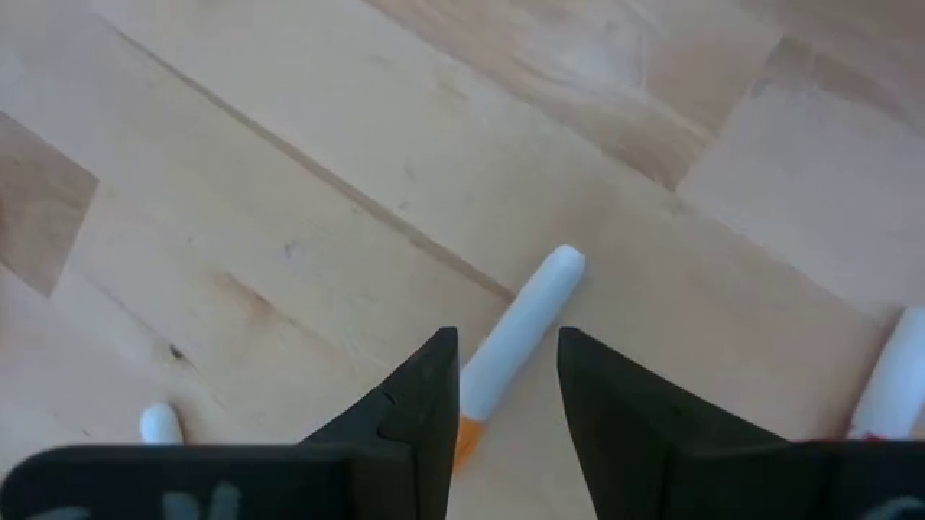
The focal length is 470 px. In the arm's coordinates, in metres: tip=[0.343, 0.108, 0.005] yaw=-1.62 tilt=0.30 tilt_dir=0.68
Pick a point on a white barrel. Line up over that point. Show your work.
White barrel: at (489, 370)
Where the gripper would land: (513, 331)
Offset right in the picture ≈ -0.006 m
Offset up in the picture ≈ -0.010 m
Picture right, in the arm's axes = (cos(yaw), sin(yaw)) = (cos(-1.62), sin(-1.62)) = (-0.049, -0.999)
Picture up, in the arm's axes = (-sin(yaw), cos(yaw)) = (0.999, -0.049)
Move = offset right × picture right + offset up × picture up = -0.006 × (-0.049, -0.999) + (-0.010) × (0.999, -0.049) = (-0.010, 0.006) m
New position = tip + move = (0.343, 0.108) + (-0.010, 0.006) = (0.333, 0.114) m
Distance to move = √((-0.010)² + 0.006²) = 0.012 m
Lined up to begin with (within 0.02 m)? 0.012 < 0.02, so yes
